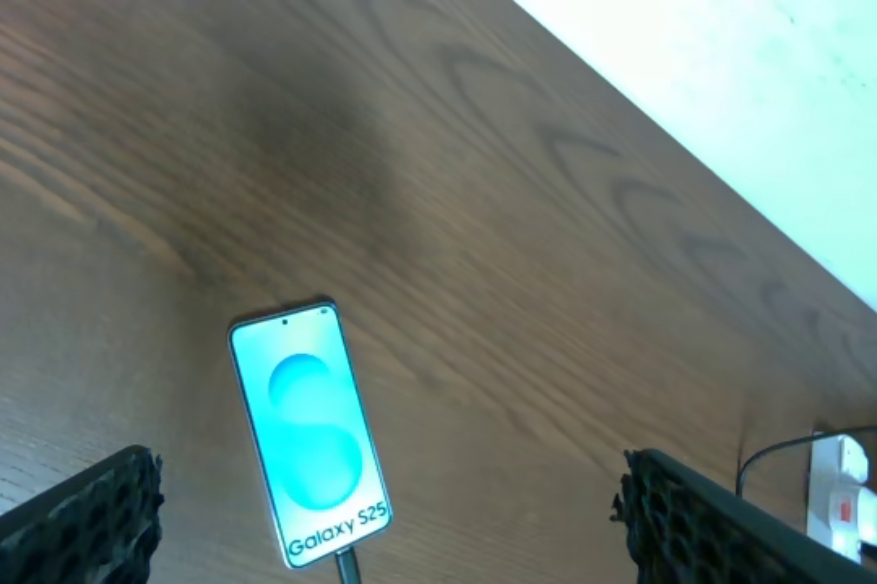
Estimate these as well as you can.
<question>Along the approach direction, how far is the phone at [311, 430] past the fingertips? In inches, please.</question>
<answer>6.9 in</answer>
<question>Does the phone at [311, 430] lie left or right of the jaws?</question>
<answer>left</answer>
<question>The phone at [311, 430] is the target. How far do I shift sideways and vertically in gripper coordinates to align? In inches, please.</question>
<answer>left by 1.8 in and down by 5.5 in</answer>
